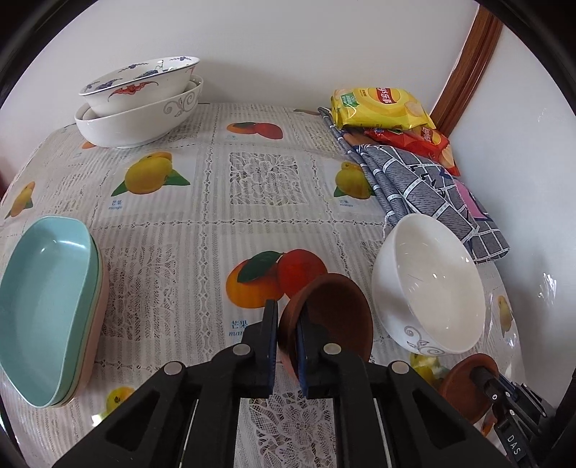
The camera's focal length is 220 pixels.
<question>Please report how much more distance separates the camera from point 198,116 than from point 139,284. A rough figure will do. Answer in a sentence.</question>
<answer>Seen from the camera, point 198,116 lies further off than point 139,284 by about 15 cm.</answer>
<question>I'd like to know how much farther point 295,90 is than point 427,227 from where the camera is. A rough figure will do. Answer in a sentence.</question>
<answer>Point 295,90 is farther from the camera than point 427,227 by 19 cm.</answer>
<question>What is the distance between the camera and point 408,107? A rough figure will do. Answer in a sentence.</question>
<answer>Along the camera's viewing axis, point 408,107 is 28 cm out.</answer>
<question>Tell me how far into the scene point 309,86 sits, measured from the camera. A rough figure will do. Answer in a sentence.</question>
<answer>The range from the camera to point 309,86 is 36 cm.</answer>
<question>How far does point 295,90 sit from point 139,284? A rough figure will do. Answer in a sentence.</question>
<answer>Between point 139,284 and point 295,90, the distance is 43 cm.</answer>
<question>Estimate, in the real 3D scene, the distance from point 408,107 to point 198,116. A rough figure will do. Answer in a sentence.</question>
<answer>As the crow flies, point 408,107 to point 198,116 is 35 cm.</answer>
<question>Point 457,136 is less than 20 cm from camera, true? Return a boolean.</question>
<answer>False</answer>
